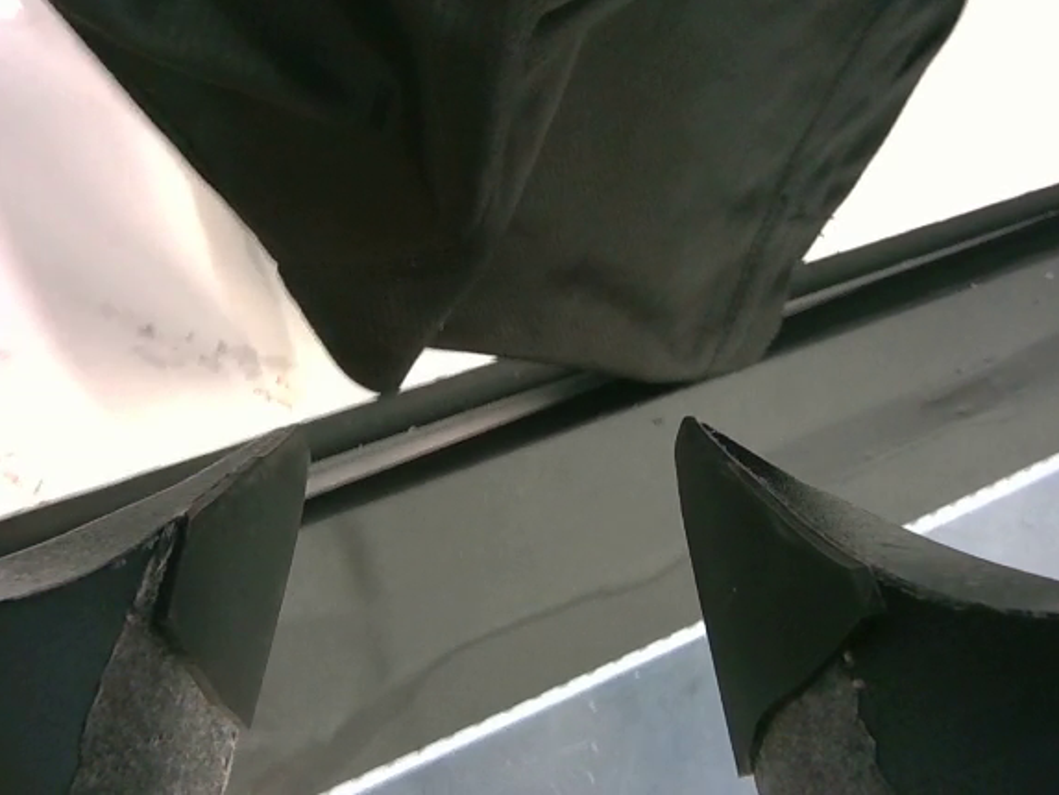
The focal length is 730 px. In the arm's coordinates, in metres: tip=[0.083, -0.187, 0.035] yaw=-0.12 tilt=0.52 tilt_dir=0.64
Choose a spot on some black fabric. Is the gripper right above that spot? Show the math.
Black fabric: pixel (544, 134)
Going straight down, the gripper lands at: (441, 376)
Gap right in the picture ≈ 0.020 m
Gap up in the picture ≈ 0.058 m
Picture right, in the arm's axes = (cos(yaw), sin(yaw)) = (cos(-0.12), sin(-0.12)) = (0.993, -0.120)
Picture up, in the arm's axes = (-sin(yaw), cos(yaw)) = (0.120, 0.993)
Move = gap right × picture right + gap up × picture up = 0.020 × (0.993, -0.120) + 0.058 × (0.120, 0.993) = (0.027, 0.055) m
New position = tip + move = (0.083, -0.187) + (0.027, 0.055) = (0.110, -0.132) m
Distance to move = √(0.027² + 0.055²) = 0.061 m
Lined up (within 0.02 m)? 0.061 ≥ 0.02, so no
